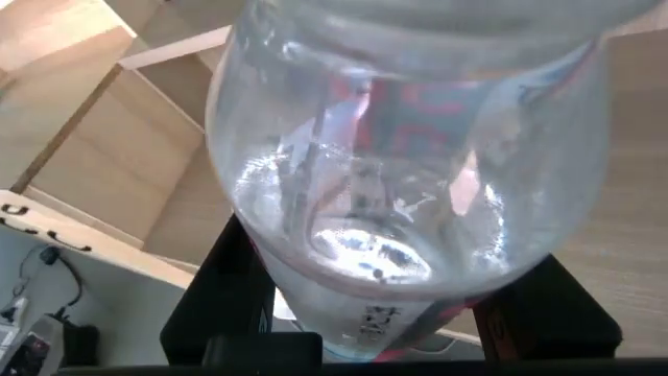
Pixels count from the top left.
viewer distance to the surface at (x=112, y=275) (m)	2.170
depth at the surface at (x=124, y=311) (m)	1.931
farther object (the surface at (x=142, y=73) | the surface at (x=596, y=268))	surface at (x=142, y=73)
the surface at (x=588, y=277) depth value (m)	0.375
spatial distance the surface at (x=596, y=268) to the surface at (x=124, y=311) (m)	2.239
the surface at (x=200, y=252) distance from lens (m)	0.677
